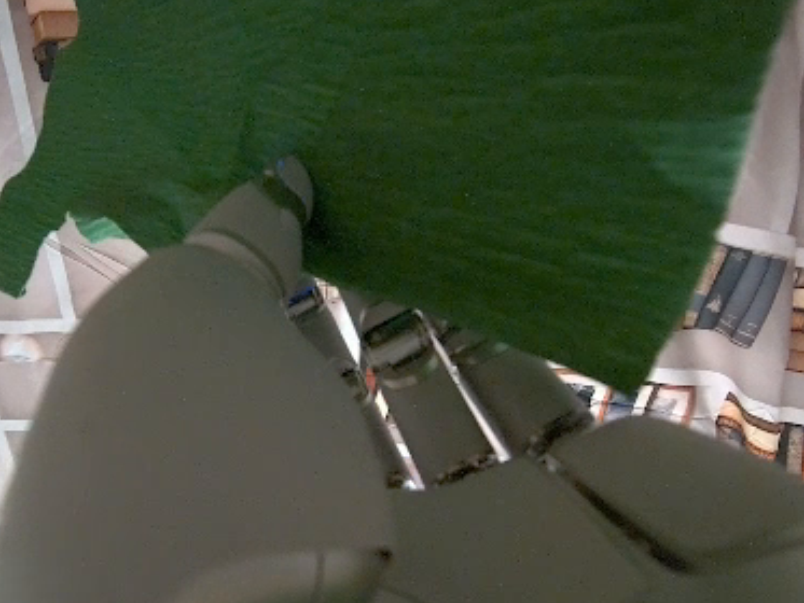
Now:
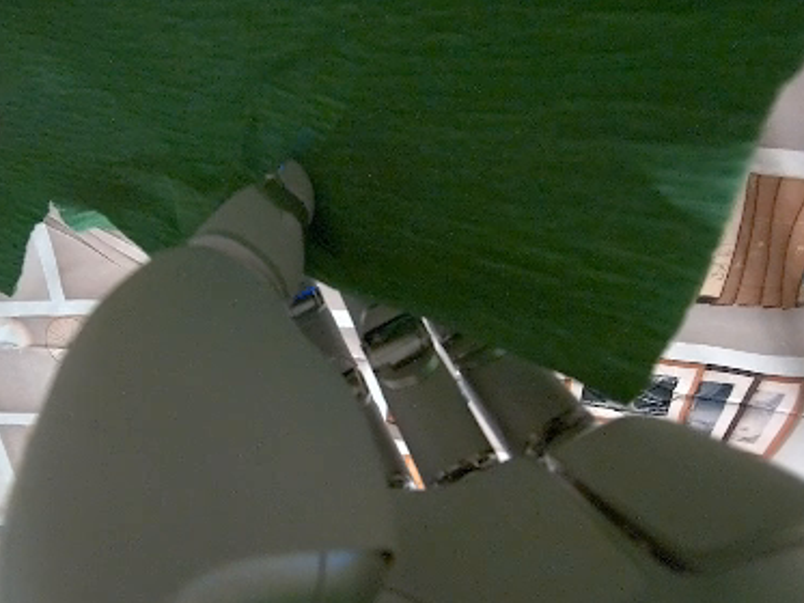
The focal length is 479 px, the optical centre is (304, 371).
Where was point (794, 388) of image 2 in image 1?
[684, 395]
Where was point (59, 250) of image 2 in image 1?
[72, 276]
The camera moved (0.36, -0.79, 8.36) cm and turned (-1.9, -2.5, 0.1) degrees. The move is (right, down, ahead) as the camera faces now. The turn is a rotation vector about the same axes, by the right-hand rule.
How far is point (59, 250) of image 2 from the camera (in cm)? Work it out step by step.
Same point in image 1: (72, 276)
Lens distortion: small, but non-square pixels can throw off triangulation
Estimated depth ≈ 51.2 cm
